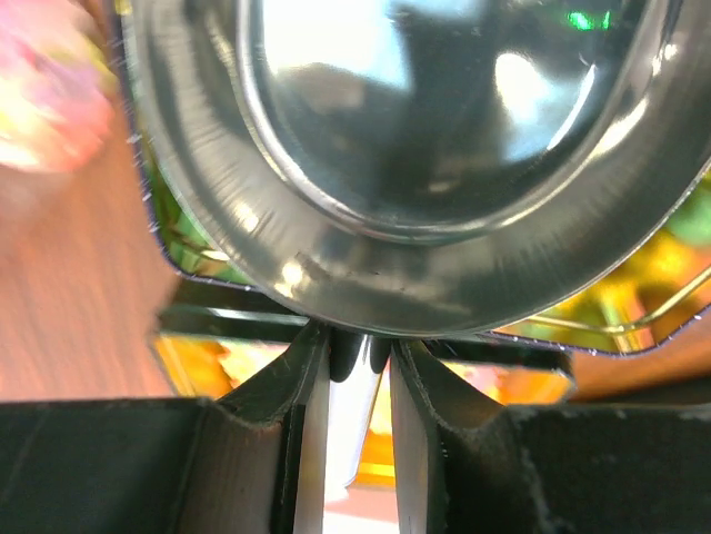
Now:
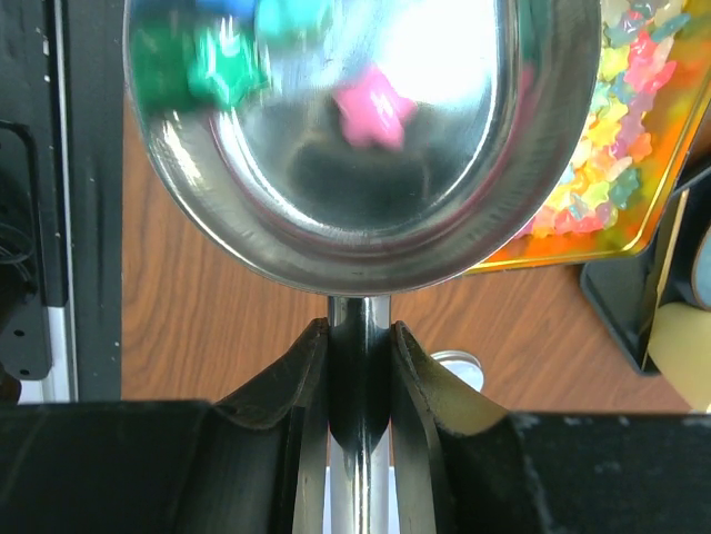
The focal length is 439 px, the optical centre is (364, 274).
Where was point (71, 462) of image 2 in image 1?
on the gripper
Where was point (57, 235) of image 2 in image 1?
out of view
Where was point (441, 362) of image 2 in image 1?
hidden
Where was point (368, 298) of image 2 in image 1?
moved
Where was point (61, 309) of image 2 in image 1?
out of view
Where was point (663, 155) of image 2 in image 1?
hidden
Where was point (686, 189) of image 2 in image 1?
hidden
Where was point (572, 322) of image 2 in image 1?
hidden
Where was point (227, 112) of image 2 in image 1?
out of view
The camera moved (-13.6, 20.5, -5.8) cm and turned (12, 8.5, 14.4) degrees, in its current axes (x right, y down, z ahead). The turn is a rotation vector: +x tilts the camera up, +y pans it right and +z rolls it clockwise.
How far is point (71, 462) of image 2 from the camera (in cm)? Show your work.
In image 1: it moves with the camera, so can't triangulate
Depth by eye ≈ 3.2 cm
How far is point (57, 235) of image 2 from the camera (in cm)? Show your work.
In image 1: out of view, so can't triangulate
Depth by eye ≈ 28.2 cm
